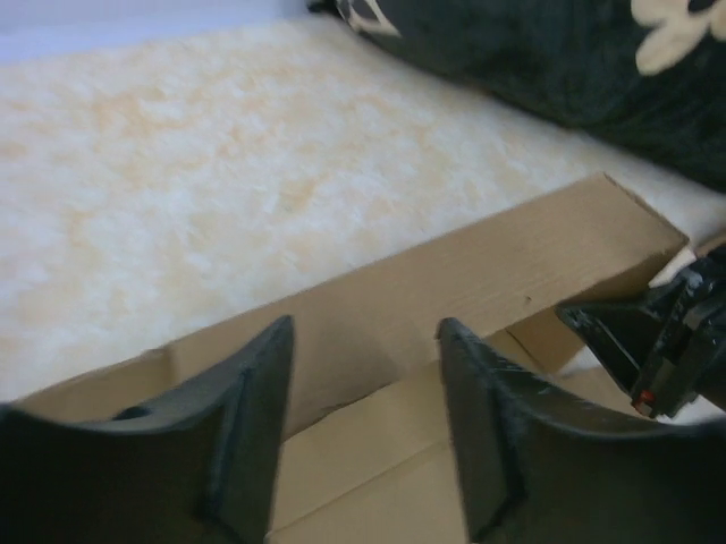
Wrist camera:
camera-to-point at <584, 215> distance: 9.7 inches
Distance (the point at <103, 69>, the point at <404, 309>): 18.1 inches
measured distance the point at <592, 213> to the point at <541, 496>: 8.7 inches
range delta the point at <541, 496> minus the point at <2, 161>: -13.2 inches
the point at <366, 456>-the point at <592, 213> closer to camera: the point at <592, 213>
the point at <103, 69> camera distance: 18.3 inches
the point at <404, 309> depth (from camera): 7.9 inches
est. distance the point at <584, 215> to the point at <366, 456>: 9.0 inches
